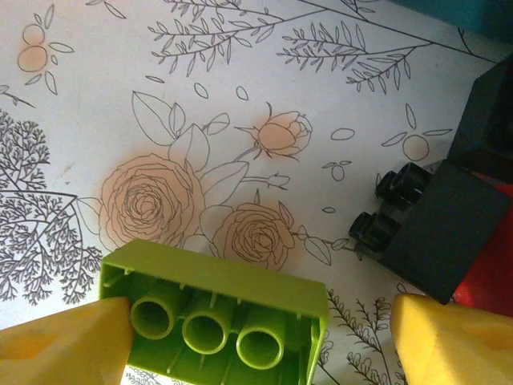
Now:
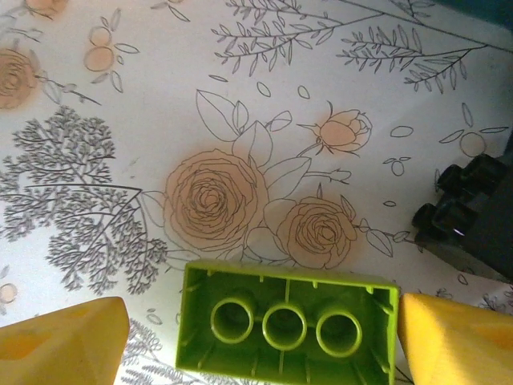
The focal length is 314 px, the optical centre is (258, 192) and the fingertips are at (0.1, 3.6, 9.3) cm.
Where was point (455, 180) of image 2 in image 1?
[389, 188]
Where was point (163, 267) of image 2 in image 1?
[98, 276]
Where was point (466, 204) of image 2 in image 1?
[391, 215]
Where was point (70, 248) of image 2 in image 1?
[4, 257]
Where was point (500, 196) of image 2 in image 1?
[423, 207]
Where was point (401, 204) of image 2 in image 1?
[340, 210]
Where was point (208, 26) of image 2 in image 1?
[144, 23]
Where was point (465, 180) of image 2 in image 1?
[392, 189]
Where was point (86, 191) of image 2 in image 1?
[21, 197]
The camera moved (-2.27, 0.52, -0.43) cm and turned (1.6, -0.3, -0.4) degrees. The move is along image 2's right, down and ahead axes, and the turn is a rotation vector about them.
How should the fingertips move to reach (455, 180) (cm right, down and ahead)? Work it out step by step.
In image 1: (389, 188)
Lens distortion: small
Corrected for the turn = (389, 188) rotated by (-1.6, 0.3, 0.4) degrees = (391, 198)
Shift in x = 391 − 455 = -64 px
Pixels from centre = 391 − 258 = 133 px
Depth = (focal length × move right − pixels from centre × move ahead) / shift = (314 × (-2.27) − 133 × (-0.43)) / (-64) = (-712.78 − (-57.19)) / (-64) = -655.59 / (-64) = 10.2 cm
Right of the camera = (x − centre x) × depth / focal length = (455 − 258) × 10.2 / 314 = 6.4 cm
Down from the camera = (y − centre y) × depth / focal length = (180 − 192) × 10.2 / 314 = -0.4 cm
Offset = (right, down, depth) − fingertips = (6.4, -0.4, 10.2) − (0.1, 3.6, 9.3) = (6.3, -4.0, 0.9) cm
Would the fingertips close on that exact spot? no
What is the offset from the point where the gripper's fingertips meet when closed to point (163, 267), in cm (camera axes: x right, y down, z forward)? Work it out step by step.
In image 1: (98, 276)
Lens distortion: small
Corrected for the turn = (98, 276) rotated by (-1.6, 0.3, 0.4) degrees = (98, 284)
Shift in x = 98 − 163 = -65 px
Pixels from centre = 98 − 258 = -160 px
Depth = (focal length × move right − pixels from centre × move ahead) / shift = (314 × (-2.27) − (-160) × (-0.43)) / (-65) = (-712.78 − 68.8) / (-65) = -781.58 / (-65) = 12.0 cm
Right of the camera = (x − centre x) × depth / focal length = (163 − 258) × 12.0 / 314 = -3.6 cm
Down from the camera = (y − centre y) × depth / focal length = (267 − 192) × 12.0 / 314 = 2.9 cm
Offset = (right, down, depth) − fingertips = (-3.6, 2.9, 12.0) − (0.1, 3.6, 9.3) = (-3.7, -0.7, 2.7) cm
Would the fingertips close on that exact spot? no
